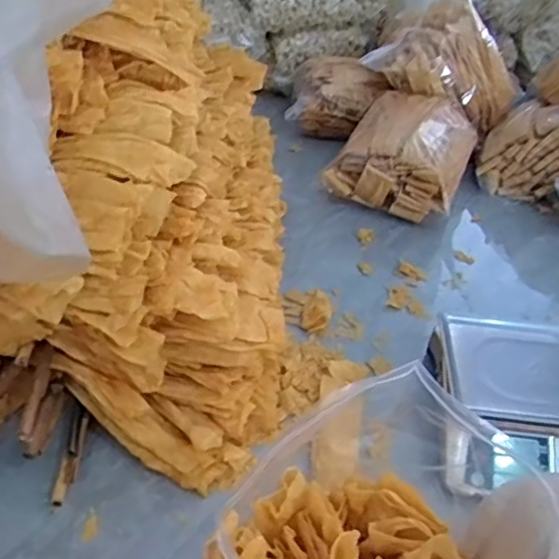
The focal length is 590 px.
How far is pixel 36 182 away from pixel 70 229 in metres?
0.06

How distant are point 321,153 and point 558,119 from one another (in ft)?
2.08

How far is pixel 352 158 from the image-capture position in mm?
1517

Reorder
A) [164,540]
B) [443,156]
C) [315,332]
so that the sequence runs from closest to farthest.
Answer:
1. [164,540]
2. [315,332]
3. [443,156]

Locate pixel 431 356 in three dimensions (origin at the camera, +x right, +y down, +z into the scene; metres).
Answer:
(0.283, 0.144, 1.103)

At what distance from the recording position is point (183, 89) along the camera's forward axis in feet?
3.19

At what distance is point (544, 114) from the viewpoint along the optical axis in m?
1.53

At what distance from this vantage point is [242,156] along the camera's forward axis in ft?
3.80

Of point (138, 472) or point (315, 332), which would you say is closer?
point (138, 472)

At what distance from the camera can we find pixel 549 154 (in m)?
1.50

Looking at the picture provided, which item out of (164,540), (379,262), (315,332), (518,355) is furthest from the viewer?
(379,262)

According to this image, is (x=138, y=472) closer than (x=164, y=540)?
No

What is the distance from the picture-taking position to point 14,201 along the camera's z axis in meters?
0.58

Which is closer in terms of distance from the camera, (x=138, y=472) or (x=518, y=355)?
(x=138, y=472)

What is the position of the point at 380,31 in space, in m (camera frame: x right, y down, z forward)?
(0.340, -0.834, 1.995)

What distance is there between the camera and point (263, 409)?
0.96 metres

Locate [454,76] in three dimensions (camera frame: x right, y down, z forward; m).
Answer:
(0.493, -0.574, 1.671)

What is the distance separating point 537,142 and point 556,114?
0.08 meters

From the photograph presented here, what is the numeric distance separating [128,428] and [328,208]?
2.861ft

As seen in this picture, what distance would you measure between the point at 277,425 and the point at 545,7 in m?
2.04

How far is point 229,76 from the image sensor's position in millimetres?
1253

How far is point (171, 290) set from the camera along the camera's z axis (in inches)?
33.38

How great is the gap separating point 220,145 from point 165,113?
0.543ft
